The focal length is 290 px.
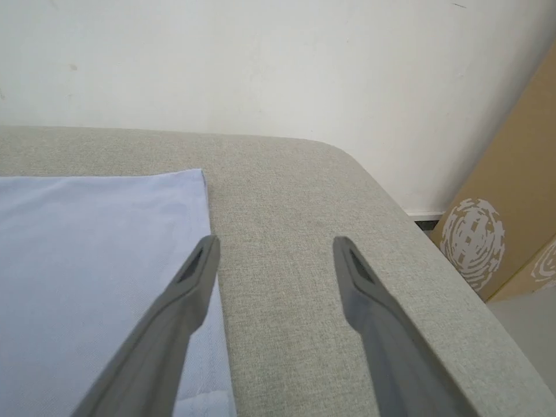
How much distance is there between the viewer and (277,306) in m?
0.198

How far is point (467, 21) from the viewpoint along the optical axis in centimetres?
56.6

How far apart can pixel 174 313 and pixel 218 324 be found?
10.9 centimetres

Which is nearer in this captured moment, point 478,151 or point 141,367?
point 141,367

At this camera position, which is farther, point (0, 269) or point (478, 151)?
point (478, 151)

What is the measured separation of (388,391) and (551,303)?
1.049 metres

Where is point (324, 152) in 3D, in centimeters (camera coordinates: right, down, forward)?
(7.3, -8.7, 45.2)

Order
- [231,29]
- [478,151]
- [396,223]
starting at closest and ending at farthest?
1. [396,223]
2. [231,29]
3. [478,151]

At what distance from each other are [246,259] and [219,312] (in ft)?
0.180

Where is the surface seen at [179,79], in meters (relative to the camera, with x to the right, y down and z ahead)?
(-0.174, -0.228, 0.521)

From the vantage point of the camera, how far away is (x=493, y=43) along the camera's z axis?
604 millimetres

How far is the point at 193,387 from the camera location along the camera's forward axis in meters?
0.147

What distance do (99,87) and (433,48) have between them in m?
0.633

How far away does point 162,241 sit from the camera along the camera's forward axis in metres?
0.227

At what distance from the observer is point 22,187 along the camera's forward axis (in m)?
0.251

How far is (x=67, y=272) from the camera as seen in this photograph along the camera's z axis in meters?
0.192

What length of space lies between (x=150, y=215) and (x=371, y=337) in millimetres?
223

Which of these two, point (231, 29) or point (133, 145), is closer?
point (133, 145)

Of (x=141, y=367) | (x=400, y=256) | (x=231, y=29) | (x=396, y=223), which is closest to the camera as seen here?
(x=141, y=367)

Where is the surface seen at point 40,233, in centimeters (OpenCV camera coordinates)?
(-18.3, 1.9, 21.6)

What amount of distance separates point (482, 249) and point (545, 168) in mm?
243

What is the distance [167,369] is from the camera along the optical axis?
65 mm

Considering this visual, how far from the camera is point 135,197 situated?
263 millimetres
